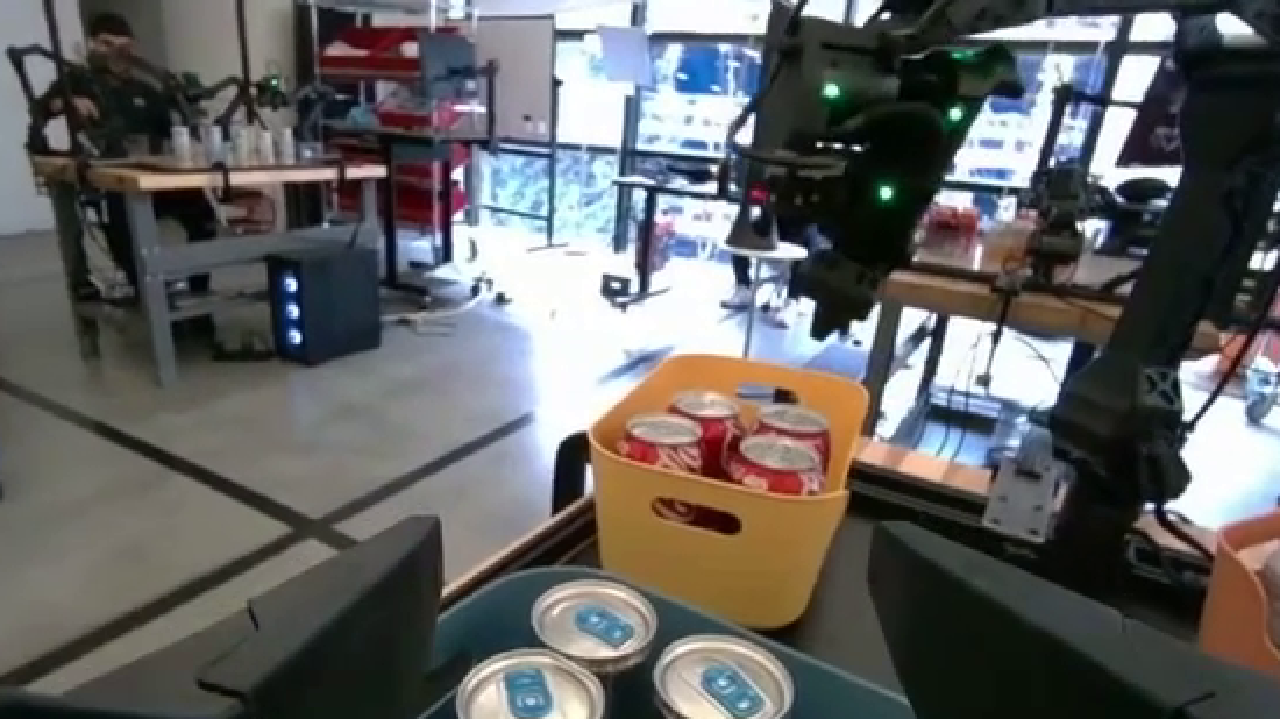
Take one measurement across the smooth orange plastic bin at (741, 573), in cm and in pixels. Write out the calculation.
True span ≈ 16.8 cm
Edge pixels: (591, 460), (844, 512)
Apparent span = √((844 - 591)² + (512 - 460)²) = 258 px
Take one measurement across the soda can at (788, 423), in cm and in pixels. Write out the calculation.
True span ≈ 5.4 cm
Edge pixels: (762, 412), (830, 442)
Apparent span = √((830 - 762)² + (442 - 412)²) = 74 px
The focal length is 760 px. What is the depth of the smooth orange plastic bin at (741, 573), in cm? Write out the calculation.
Distance = focal length · true span / apparent span = 760 · 16.8 / 258 = 49.5 cm
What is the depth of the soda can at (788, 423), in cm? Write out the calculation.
Distance = focal length · true span / apparent span = 760 · 5.4 / 74 = 55.5 cm
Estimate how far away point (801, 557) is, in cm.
48.8
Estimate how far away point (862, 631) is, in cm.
53.3
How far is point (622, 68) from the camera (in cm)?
401.4
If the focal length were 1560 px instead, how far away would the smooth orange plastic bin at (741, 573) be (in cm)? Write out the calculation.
Distance = focal length · true span / apparent span = 1560 · 16.8 / 258 = 101.6 cm
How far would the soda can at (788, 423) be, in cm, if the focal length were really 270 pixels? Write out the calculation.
Distance = focal length · true span / apparent span = 270 · 5.4 / 74 = 19.7 cm
